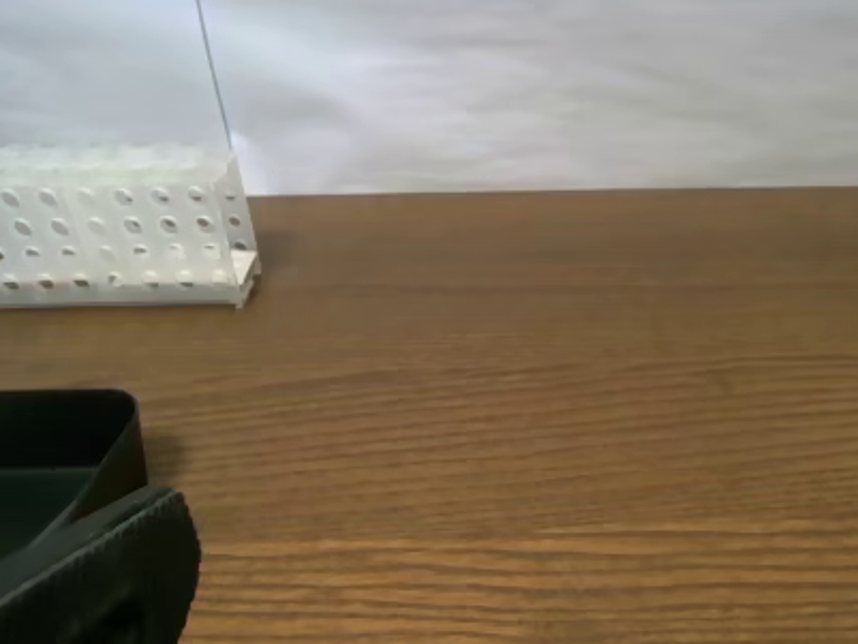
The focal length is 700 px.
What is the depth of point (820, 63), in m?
0.58
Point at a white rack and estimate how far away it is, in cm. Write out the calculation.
Position in the image: (95, 225)
Endpoints: (82, 151), (84, 305)
Apparent size = sqrt((84 - 82)^2 + (305 - 151)^2) = 154 px
Actual size ≈ 9.9 cm
Distance = focal length * actual size / apparent size = 700 * 9.9 / 154 = 45.0 cm
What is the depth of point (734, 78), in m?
0.59
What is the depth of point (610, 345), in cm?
42.9
